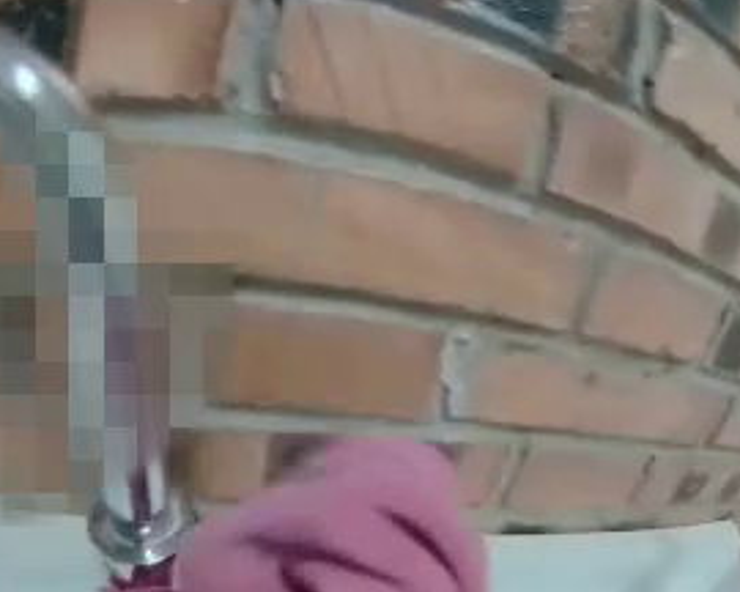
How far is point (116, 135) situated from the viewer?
0.15 metres

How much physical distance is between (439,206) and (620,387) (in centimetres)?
16.0

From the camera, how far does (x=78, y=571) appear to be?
6.32 inches

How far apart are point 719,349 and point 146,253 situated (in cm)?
34.0

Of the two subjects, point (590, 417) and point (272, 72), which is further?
point (590, 417)

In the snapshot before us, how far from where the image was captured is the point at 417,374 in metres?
0.20

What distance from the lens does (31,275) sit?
0.505 feet

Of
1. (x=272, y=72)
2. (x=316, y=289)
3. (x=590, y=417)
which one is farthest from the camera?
(x=590, y=417)

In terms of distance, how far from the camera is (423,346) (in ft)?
0.65

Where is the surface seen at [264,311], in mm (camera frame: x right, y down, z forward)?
(-45, 5, 179)

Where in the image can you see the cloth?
(324, 576)

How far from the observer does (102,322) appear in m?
0.10

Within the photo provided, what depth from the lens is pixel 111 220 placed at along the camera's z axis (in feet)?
0.30

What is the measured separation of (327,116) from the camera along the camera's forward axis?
16.5cm

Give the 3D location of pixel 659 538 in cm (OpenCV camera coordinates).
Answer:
(26.0, 19.4, 27.4)

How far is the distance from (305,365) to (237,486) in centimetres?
8.0

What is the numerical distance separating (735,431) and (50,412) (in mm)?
480

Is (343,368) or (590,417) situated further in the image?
(590,417)
